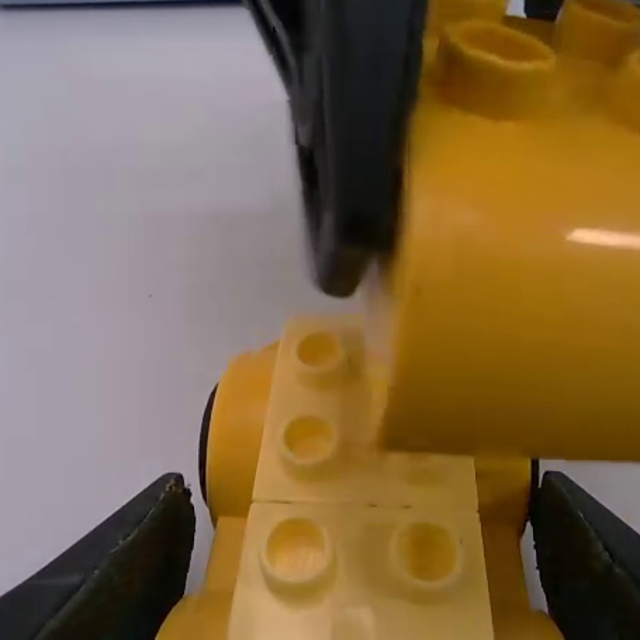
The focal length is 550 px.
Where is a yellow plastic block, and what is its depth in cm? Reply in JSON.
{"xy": [338, 573], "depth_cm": 6.6}
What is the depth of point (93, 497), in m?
0.118
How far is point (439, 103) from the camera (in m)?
0.044
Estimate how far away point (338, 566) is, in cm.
6.7
